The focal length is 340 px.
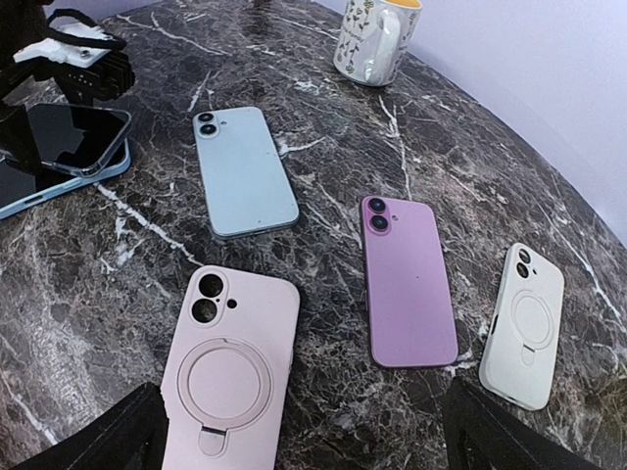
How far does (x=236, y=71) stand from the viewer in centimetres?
37.1

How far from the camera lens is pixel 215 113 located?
31.0 cm

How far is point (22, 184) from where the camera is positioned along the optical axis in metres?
0.23

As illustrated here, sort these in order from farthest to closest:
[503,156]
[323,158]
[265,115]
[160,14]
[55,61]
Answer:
[160,14] > [503,156] > [265,115] > [323,158] > [55,61]

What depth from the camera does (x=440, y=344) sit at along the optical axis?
22.3cm

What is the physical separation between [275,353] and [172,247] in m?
0.11

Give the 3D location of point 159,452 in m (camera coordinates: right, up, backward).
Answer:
(-0.047, -0.070, -0.086)

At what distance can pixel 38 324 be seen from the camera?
18.5 centimetres

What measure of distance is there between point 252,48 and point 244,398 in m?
0.42

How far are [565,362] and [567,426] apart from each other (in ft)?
0.20

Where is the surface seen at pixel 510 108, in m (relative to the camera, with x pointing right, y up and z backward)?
(0.326, 0.202, -0.434)

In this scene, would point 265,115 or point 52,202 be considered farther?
point 265,115

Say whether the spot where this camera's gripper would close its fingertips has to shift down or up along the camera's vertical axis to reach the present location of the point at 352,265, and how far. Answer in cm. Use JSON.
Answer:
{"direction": "up", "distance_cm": 2.9}

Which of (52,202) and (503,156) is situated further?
(503,156)

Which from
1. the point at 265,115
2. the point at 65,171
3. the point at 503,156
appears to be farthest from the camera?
the point at 503,156

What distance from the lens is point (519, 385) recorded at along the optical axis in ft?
0.68

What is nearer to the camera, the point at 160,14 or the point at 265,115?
the point at 265,115

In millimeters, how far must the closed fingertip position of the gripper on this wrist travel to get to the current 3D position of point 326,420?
119

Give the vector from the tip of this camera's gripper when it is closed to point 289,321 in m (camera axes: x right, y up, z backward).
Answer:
(-0.010, -0.003, -0.117)

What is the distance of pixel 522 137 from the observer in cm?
44.2

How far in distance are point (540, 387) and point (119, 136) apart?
41.2 cm

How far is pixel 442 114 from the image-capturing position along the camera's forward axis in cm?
39.8

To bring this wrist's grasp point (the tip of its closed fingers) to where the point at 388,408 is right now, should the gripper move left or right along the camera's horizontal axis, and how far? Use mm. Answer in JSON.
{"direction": "right", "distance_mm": 56}

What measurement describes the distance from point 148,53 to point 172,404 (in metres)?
0.43

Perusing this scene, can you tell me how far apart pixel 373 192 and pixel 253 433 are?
22.1 centimetres

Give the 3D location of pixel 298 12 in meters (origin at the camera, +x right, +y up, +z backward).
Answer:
(-0.010, 0.401, -0.510)

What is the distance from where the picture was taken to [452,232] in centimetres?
29.0
